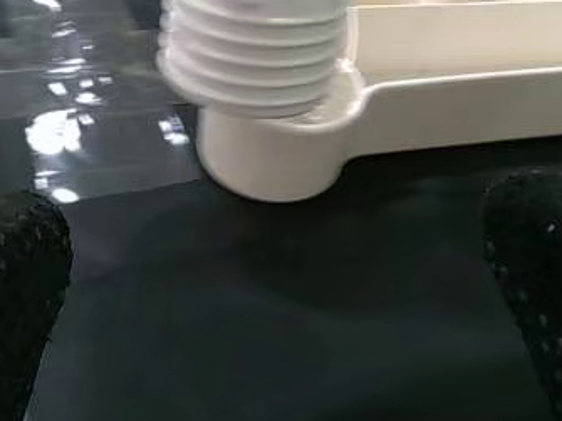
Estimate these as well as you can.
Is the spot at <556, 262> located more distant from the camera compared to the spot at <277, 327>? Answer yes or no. no
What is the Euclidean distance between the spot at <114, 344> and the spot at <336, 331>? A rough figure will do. 2 inches
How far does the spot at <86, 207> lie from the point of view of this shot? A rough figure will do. 8 inches
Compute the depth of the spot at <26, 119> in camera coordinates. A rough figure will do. 9 inches
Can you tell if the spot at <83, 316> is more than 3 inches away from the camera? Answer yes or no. yes
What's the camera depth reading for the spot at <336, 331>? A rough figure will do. 7 inches
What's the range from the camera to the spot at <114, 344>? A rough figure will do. 7 inches
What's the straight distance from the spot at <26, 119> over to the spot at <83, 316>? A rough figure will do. 3 inches
